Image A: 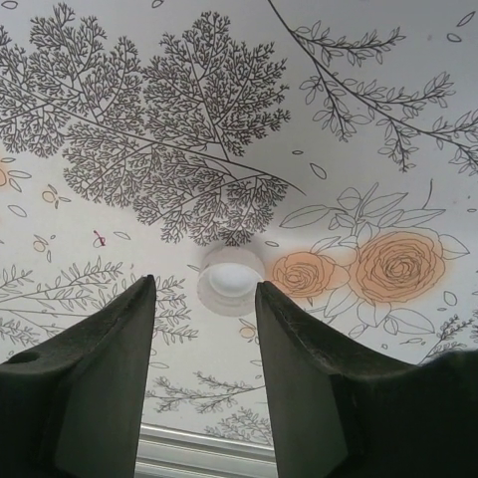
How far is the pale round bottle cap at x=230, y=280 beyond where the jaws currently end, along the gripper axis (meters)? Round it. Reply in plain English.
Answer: Close to 0.02 metres.
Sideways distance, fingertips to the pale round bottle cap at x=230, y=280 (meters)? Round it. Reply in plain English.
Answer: It comes to 0.01 metres right.
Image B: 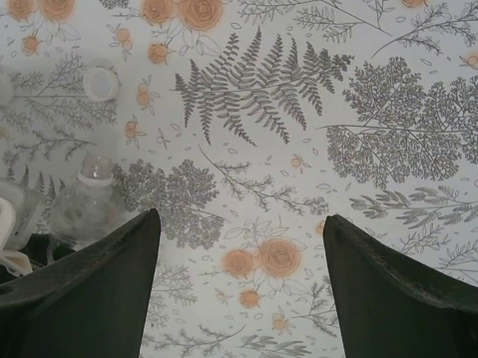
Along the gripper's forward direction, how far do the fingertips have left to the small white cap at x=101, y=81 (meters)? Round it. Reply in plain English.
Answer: 0.22 metres in the pointing direction.
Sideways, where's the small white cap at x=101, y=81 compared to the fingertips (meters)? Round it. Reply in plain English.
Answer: It's 0.14 metres left.
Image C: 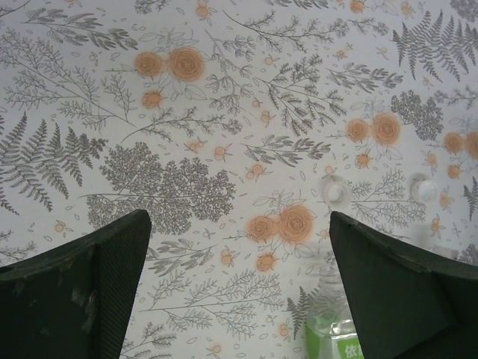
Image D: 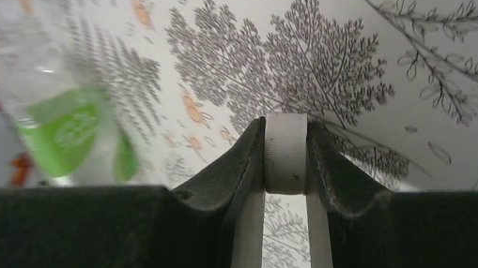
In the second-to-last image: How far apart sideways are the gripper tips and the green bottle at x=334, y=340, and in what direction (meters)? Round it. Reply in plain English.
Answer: Just about 0.10 metres right.
